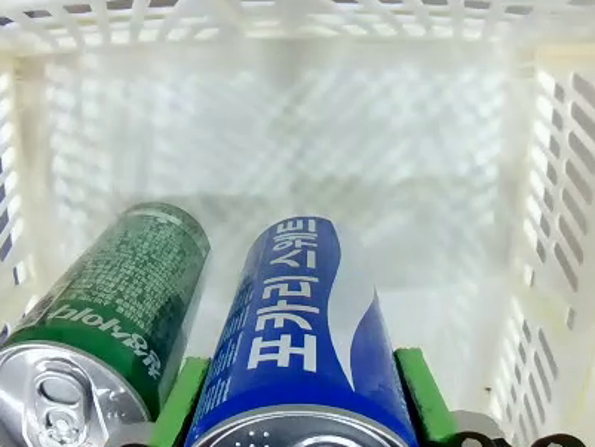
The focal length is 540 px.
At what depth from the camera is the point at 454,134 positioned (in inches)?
9.27

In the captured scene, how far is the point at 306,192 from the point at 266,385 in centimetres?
14.7

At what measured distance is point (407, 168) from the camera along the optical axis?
240 millimetres

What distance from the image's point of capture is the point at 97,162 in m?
0.237

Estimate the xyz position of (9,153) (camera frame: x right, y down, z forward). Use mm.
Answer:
(-129, -32, 217)

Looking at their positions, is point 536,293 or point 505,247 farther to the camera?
point 505,247

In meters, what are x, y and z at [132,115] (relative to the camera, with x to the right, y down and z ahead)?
(-0.074, -0.049, 0.231)

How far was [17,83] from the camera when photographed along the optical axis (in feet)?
0.709

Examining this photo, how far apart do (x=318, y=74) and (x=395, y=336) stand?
0.440ft

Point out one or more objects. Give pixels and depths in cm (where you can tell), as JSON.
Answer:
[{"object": "green can", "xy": [109, 314], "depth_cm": 15.1}, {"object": "blue can", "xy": [290, 345], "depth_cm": 11.7}, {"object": "basket", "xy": [278, 0]}]

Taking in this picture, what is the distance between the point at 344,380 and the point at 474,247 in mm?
166

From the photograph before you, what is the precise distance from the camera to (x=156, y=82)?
0.743 ft

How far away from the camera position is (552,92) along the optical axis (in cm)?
20.3

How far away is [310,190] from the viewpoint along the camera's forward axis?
243 millimetres

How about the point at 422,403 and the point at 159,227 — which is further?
the point at 159,227

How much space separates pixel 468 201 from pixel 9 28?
20.4cm

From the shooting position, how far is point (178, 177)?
240 mm

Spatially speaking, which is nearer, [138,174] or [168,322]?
[168,322]
